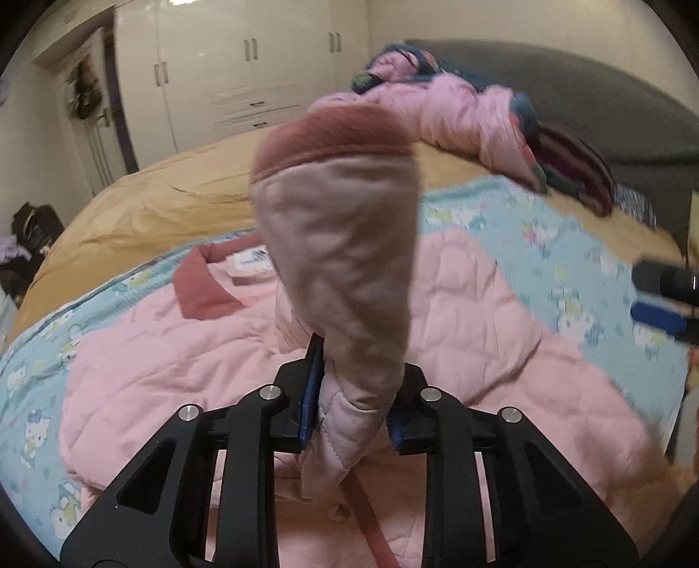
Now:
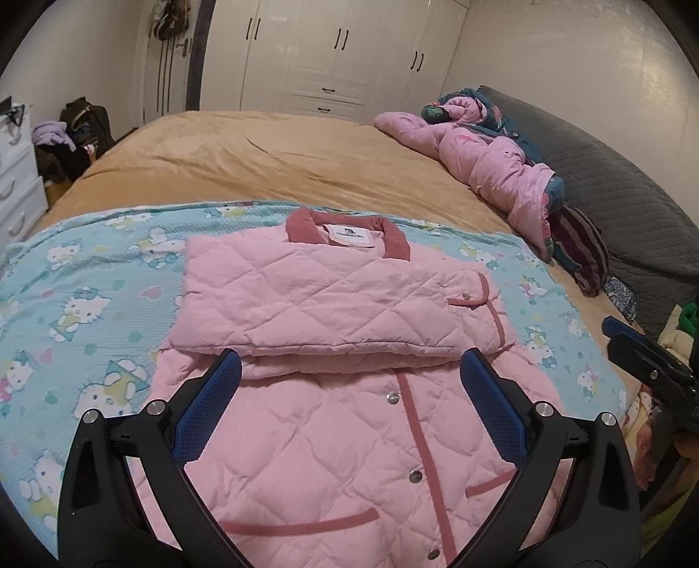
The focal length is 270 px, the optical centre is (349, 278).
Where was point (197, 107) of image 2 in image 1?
[136, 168]
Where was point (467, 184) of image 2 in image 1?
[422, 140]
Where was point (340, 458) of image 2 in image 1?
out of view
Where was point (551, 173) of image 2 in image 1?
[509, 91]
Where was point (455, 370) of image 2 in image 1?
hidden
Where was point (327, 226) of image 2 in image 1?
[228, 258]
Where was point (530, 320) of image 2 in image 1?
[552, 280]
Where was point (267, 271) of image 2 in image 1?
[133, 362]
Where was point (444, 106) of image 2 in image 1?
[370, 71]
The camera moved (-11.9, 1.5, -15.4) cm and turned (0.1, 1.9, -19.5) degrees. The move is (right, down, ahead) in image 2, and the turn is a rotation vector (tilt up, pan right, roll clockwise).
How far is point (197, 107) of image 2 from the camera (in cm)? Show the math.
Match in image 1: (136, 168)
Lens distortion: too large to triangulate
Estimated depth ≈ 183.0 cm
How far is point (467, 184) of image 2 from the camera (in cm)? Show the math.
Match in image 1: (422, 140)
Lens distortion: too large to triangulate
Estimated depth ≈ 108.4 cm
